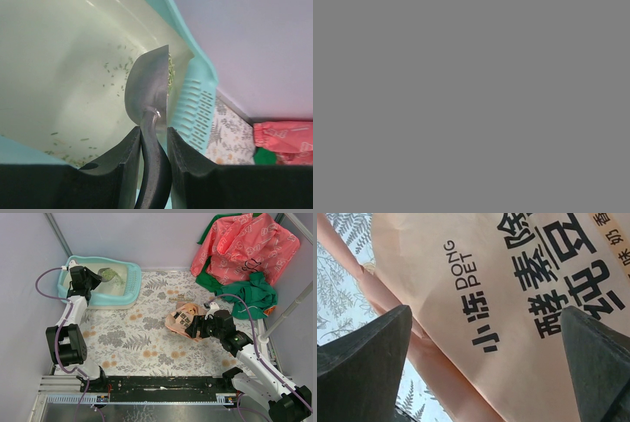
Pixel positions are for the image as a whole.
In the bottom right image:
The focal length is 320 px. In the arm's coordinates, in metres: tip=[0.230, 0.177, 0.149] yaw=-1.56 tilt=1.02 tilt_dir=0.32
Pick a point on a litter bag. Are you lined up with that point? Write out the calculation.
Litter bag: at (555, 239)
Going straight down, the gripper lands at: (505, 309)
Error right in the picture ~ 0.024 m
Error up in the picture ~ 0.038 m
Picture right, in the arm's axes = (cos(yaw), sin(yaw)) = (cos(-1.56), sin(-1.56)) = (0.011, -1.000)
Picture up, in the arm's axes = (-sin(yaw), cos(yaw)) = (1.000, 0.011)
Move = error right * picture right + error up * picture up = 0.024 * (0.011, -1.000) + 0.038 * (1.000, 0.011) = (0.038, -0.024) m
New position = tip + move = (0.230, 0.177) + (0.038, -0.024) = (0.268, 0.153) m
Length of the move = sqrt(0.038**2 + (-0.024)**2) = 0.045 m
Lined up (within 0.02 m)? 0.045 >= 0.02, so no
